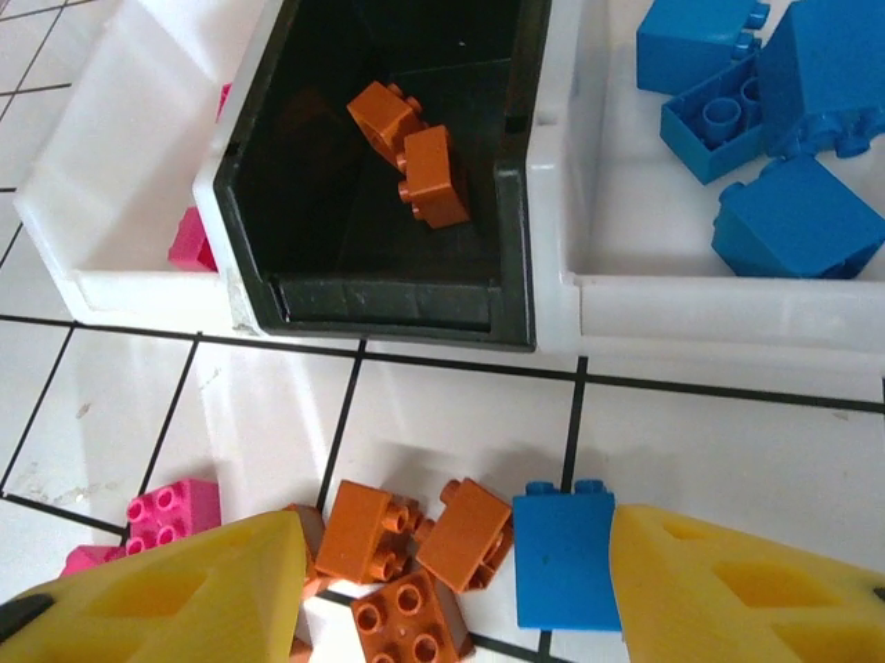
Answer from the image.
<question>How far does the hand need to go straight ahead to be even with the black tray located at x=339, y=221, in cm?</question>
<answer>19.7 cm</answer>
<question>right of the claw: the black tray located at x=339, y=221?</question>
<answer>no</answer>
